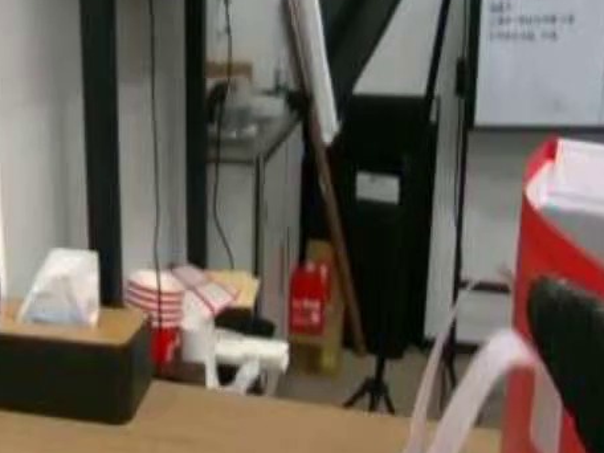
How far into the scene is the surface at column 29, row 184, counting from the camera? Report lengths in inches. Around 34.2 in
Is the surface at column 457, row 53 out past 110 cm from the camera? Yes
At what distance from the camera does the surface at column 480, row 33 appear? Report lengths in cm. Around 242.1 cm
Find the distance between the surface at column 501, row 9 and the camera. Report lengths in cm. Around 239.5 cm
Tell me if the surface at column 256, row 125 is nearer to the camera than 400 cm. Yes
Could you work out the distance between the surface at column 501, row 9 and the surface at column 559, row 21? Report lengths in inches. Around 7.6 in
